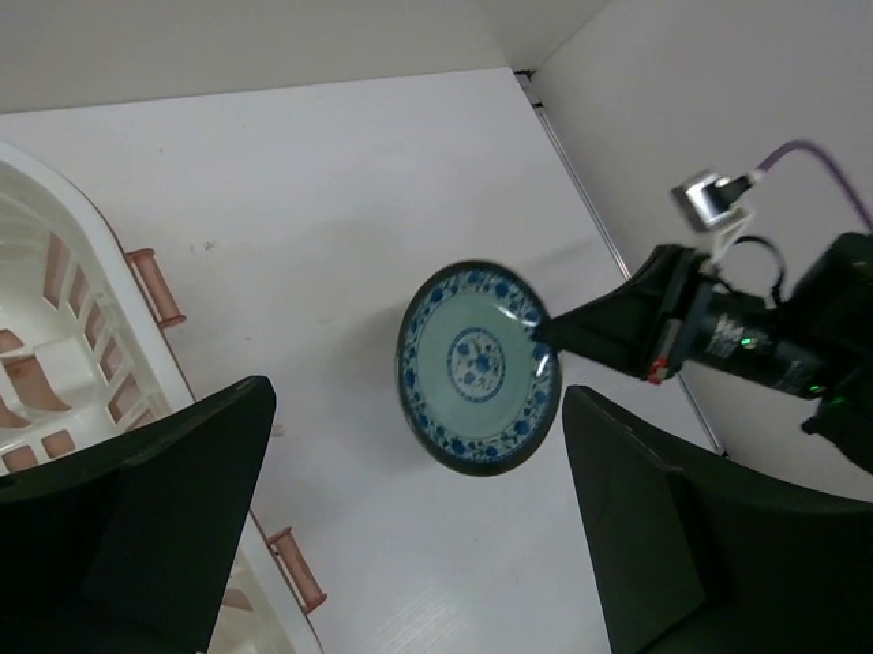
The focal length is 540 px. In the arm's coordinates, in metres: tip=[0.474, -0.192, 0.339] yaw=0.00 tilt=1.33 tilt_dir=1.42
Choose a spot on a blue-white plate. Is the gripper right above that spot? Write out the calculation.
Blue-white plate: pixel (478, 365)
Spot straight below the gripper: (204, 493)
Error right in the picture ≈ 0.150 m
Error up in the picture ≈ 0.089 m
Picture right, in the arm's axes = (cos(yaw), sin(yaw)) = (cos(0.00), sin(0.00)) = (1.000, 0.000)
Picture up, in the arm's axes = (-sin(yaw), cos(yaw)) = (0.000, 1.000)
Move = error right * picture right + error up * picture up = 0.150 * (1.000, 0.000) + 0.089 * (0.000, 1.000) = (0.150, 0.089) m
Target = tip + move = (0.474, -0.192) + (0.150, 0.089) = (0.624, -0.103) m
Distance to move = sqrt(0.150^2 + 0.089^2) = 0.174 m
Lined up (within 0.02 m)? 0.174 >= 0.02, so no
